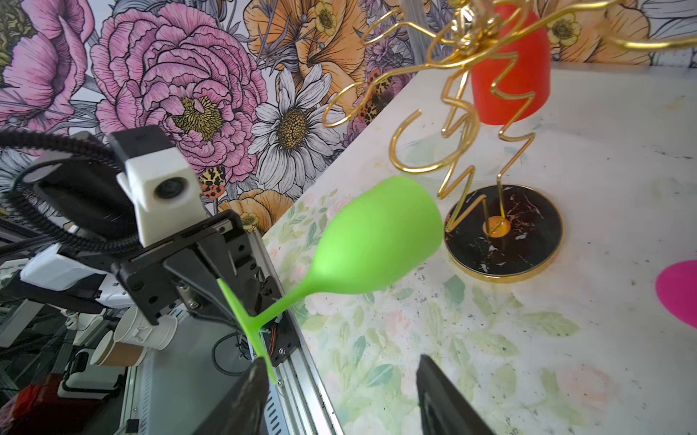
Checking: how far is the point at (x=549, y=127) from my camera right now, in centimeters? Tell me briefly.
The depth is 42.8 centimeters.
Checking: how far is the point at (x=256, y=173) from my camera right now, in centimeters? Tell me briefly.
The depth is 69.0 centimeters.
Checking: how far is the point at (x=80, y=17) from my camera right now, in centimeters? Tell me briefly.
The depth is 41.8 centimeters.
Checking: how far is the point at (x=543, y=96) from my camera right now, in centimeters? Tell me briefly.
The depth is 28.5 centimeters.
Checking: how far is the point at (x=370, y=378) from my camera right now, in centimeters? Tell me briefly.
The depth is 38.5 centimeters.
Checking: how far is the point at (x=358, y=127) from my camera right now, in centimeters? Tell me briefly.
The depth is 78.0 centimeters.
